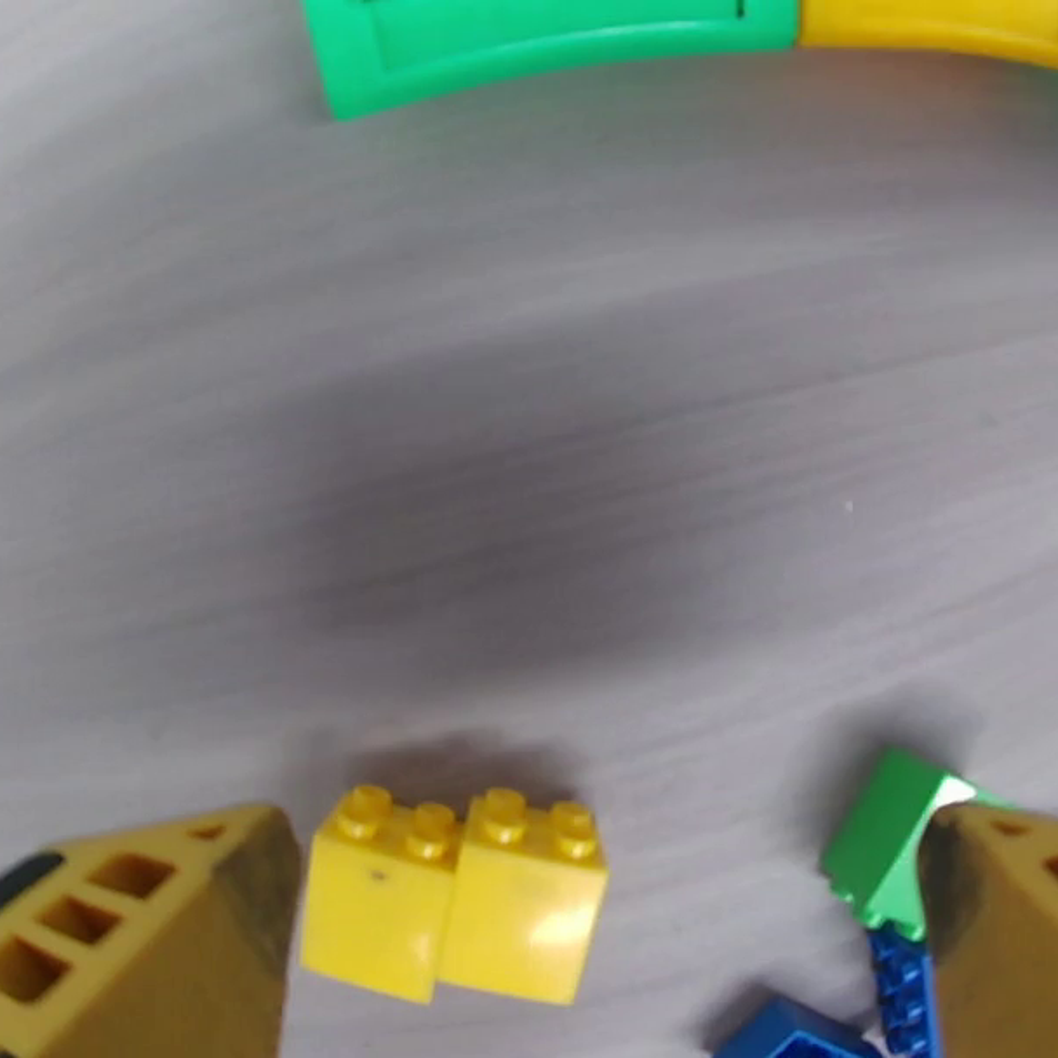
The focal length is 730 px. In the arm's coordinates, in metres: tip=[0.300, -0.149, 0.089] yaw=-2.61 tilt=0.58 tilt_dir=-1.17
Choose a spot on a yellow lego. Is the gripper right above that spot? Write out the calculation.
Yellow lego: pixel (442, 891)
Going straight down, the gripper lands at: (569, 739)
Offset right in the image ~ -0.030 m
Offset up in the image ~ -0.029 m
Image right, in the arm's axes = (cos(yaw), sin(yaw)) = (cos(-2.61), sin(-2.61)) = (-0.862, -0.507)
Image up, in the arm's axes = (-sin(yaw), cos(yaw)) = (0.507, -0.862)
Move = offset right * image right + offset up * image up = -0.030 * (-0.862, -0.507) + (-0.029) * (0.507, -0.862) = (0.011, 0.040) m
Goal = tip + move = (0.300, -0.149) + (0.011, 0.040) = (0.311, -0.109) m
Distance to move = sqrt(0.011**2 + 0.040**2) = 0.041 m
Lined up (within 0.02 m)? 0.041 >= 0.02, so no
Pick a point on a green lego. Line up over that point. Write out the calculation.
Green lego: pixel (891, 837)
Going straight down, the gripper lands at: (569, 739)
Offset right in the image ~ 0.076 m
Offset up in the image ~ -0.026 m
Image right, in the arm's axes = (cos(yaw), sin(yaw)) = (cos(-2.61), sin(-2.61)) = (-0.862, -0.507)
Image up, in the arm's axes = (-sin(yaw), cos(yaw)) = (0.507, -0.862)
Move = offset right * image right + offset up * image up = 0.076 * (-0.862, -0.507) + (-0.026) * (0.507, -0.862) = (-0.079, -0.016) m
Goal = tip + move = (0.300, -0.149) + (-0.079, -0.016) = (0.221, -0.165) m
Distance to move = sqrt((-0.079)**2 + (-0.016)**2) = 0.081 m
Lined up before moving (within 0.02 m)? 0.081 >= 0.02, so no
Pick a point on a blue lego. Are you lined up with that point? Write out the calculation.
Blue lego: pixel (905, 994)
Going straight down, the gripper lands at: (569, 739)
Offset right in the image ~ 0.092 m
Offset up in the image ~ -0.081 m
Image right, in the arm's axes = (cos(yaw), sin(yaw)) = (cos(-2.61), sin(-2.61)) = (-0.862, -0.507)
Image up, in the arm's axes = (-sin(yaw), cos(yaw)) = (0.507, -0.862)
Move = offset right * image right + offset up * image up = 0.092 * (-0.862, -0.507) + (-0.081) * (0.507, -0.862) = (-0.120, 0.023) m
Goal = tip + move = (0.300, -0.149) + (-0.120, 0.023) = (0.180, -0.126) m
Distance to move = sqrt((-0.120)**2 + 0.023**2) = 0.122 m
Lined up (within 0.02 m)? 0.122 >= 0.02, so no
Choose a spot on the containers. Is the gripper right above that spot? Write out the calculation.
Containers: pixel (561, 37)
Going straight down, the gripper lands at: (569, 739)
Offset right in the image ~ -0.008 m
Offset up in the image ~ 0.165 m
Image right, in the arm's axes = (cos(yaw), sin(yaw)) = (cos(-2.61), sin(-2.61)) = (-0.862, -0.507)
Image up, in the arm's axes = (-sin(yaw), cos(yaw)) = (0.507, -0.862)
Move = offset right * image right + offset up * image up = -0.008 * (-0.862, -0.507) + 0.165 * (0.507, -0.862) = (0.091, -0.138) m
Goal = tip + move = (0.300, -0.149) + (0.091, -0.138) = (0.391, -0.287) m
Distance to move = sqrt(0.091**2 + (-0.138)**2) = 0.165 m
Lined up (within 0.02 m)? 0.165 >= 0.02, so no
